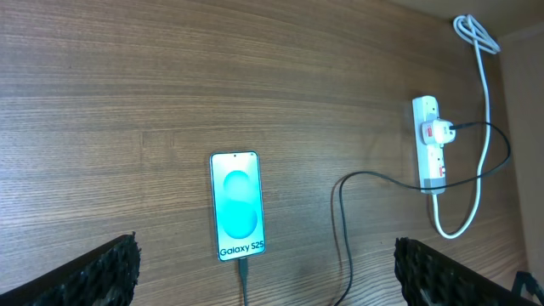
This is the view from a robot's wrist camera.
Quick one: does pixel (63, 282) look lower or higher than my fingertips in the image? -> lower
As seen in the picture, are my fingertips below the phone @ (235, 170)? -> yes
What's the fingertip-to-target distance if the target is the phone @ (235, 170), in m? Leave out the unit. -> 0.295
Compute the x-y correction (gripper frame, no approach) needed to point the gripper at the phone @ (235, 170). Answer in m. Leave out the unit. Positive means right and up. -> (-0.052, -0.118)
